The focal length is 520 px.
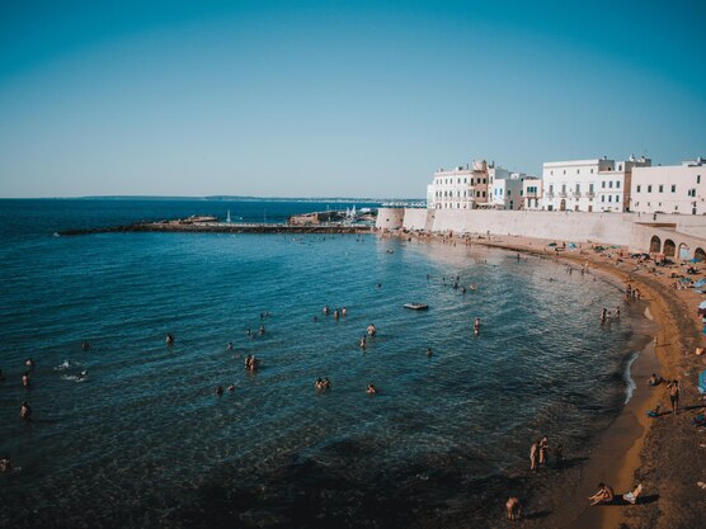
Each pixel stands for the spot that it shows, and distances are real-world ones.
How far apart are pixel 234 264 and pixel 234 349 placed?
42.2 metres

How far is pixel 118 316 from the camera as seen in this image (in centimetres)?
4161

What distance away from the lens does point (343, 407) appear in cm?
2499

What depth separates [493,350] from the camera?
33744 millimetres

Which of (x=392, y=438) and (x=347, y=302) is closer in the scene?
(x=392, y=438)

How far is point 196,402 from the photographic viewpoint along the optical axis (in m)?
25.3

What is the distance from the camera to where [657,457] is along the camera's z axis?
63.5ft

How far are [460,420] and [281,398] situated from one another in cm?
882

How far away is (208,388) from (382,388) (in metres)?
9.14

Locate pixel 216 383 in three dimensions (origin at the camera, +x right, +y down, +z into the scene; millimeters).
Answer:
(-7348, 6432, 27867)

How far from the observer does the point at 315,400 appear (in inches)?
1015

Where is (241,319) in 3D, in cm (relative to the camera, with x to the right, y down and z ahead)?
(-892, 439, 4154)

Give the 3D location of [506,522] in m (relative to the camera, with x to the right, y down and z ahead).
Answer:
(4.84, 8.15, 16.29)

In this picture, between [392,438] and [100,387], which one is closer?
[392,438]

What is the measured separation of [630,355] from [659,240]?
36.3 meters

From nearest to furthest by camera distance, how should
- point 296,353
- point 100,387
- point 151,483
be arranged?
point 151,483, point 100,387, point 296,353

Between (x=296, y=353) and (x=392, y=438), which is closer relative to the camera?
(x=392, y=438)

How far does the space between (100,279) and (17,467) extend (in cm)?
4201

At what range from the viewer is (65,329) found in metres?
37.7

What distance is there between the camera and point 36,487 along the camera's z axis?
18.4 metres

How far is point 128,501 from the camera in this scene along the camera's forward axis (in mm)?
17696

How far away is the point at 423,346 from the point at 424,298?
1611cm

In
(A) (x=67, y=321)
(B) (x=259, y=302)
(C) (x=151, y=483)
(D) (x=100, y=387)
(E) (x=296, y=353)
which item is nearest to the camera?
(C) (x=151, y=483)
